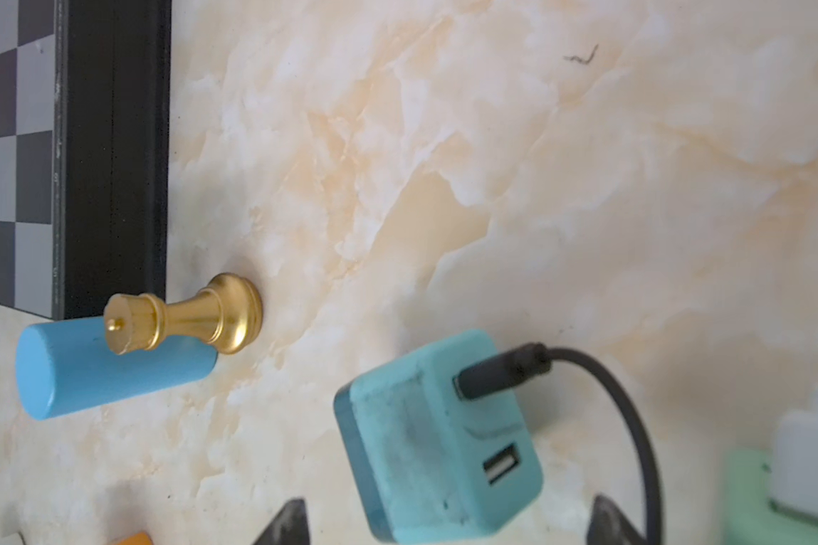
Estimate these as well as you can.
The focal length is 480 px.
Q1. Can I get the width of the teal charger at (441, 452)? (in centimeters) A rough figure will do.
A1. Roughly 4 centimeters.

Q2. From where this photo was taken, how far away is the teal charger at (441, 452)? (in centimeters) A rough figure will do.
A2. Roughly 10 centimeters.

